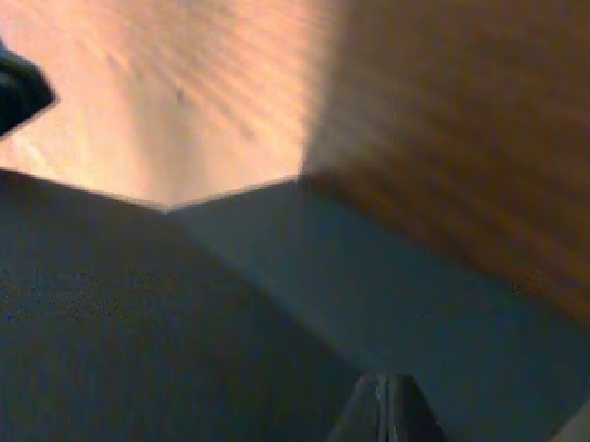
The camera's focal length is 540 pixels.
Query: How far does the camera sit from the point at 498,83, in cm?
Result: 19.6cm
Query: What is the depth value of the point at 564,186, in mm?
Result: 185mm
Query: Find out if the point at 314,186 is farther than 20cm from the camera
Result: Yep
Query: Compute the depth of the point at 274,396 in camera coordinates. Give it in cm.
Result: 15.3cm
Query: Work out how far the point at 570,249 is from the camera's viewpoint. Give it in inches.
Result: 7.4in
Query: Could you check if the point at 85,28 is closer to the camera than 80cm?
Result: Yep
